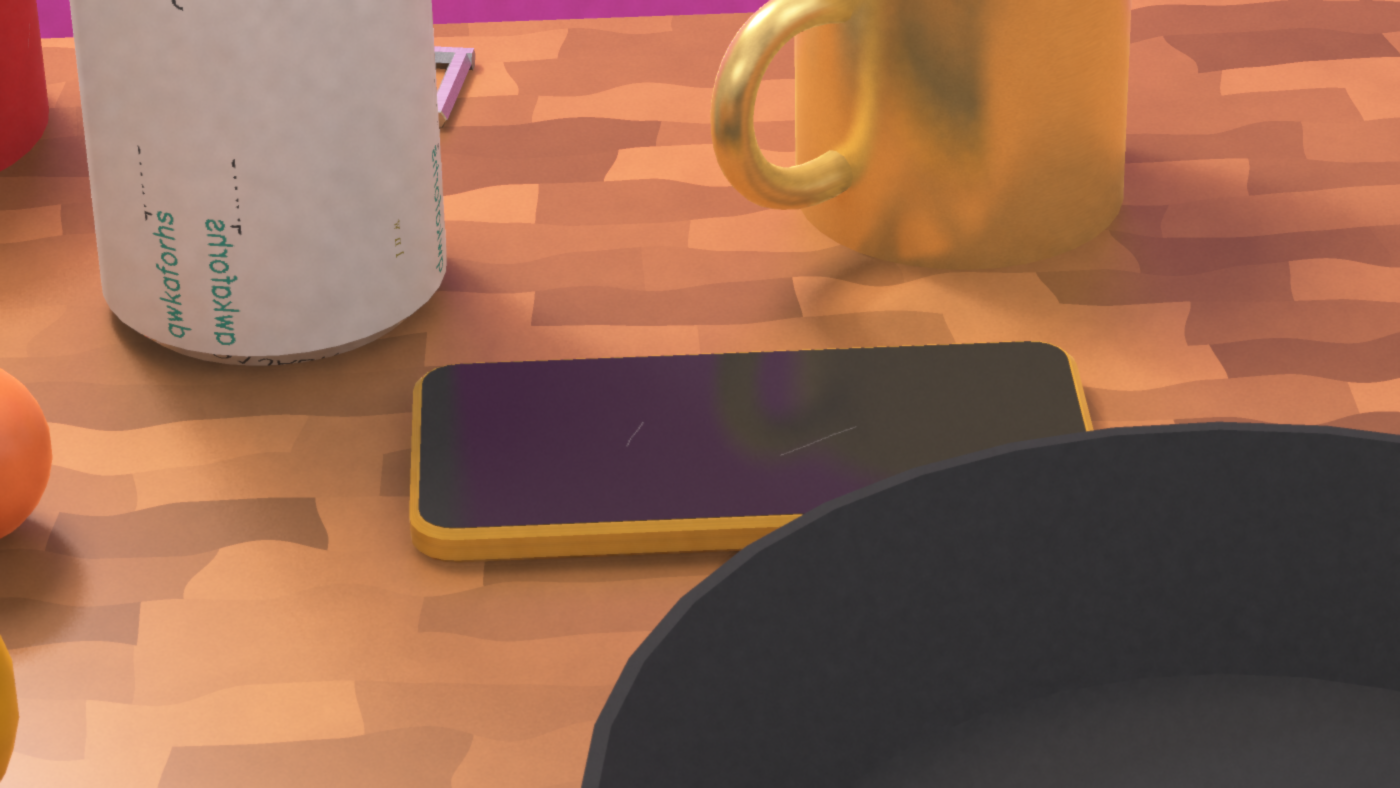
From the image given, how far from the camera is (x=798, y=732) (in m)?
0.727

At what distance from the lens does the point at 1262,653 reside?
2.499 ft

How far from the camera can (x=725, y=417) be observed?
0.840 m

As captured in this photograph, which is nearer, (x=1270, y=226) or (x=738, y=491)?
(x=738, y=491)

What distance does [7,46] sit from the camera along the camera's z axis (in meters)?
0.951

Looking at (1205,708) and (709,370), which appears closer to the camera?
(1205,708)

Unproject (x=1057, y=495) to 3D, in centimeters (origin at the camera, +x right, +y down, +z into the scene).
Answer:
(6.9, 2.0, 75.8)

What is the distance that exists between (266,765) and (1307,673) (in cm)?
20.2

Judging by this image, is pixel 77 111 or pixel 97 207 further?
pixel 77 111

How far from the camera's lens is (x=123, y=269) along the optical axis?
34.45 inches

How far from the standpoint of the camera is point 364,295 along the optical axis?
2.858ft

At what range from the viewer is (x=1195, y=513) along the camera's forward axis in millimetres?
762

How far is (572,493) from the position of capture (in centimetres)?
81.5

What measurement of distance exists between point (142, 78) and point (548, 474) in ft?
0.405

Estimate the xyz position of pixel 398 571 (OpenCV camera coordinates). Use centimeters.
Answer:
(-6.2, 3.6, 80.6)

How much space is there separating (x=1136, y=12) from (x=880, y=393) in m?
0.218

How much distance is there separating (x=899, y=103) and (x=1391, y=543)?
0.187m
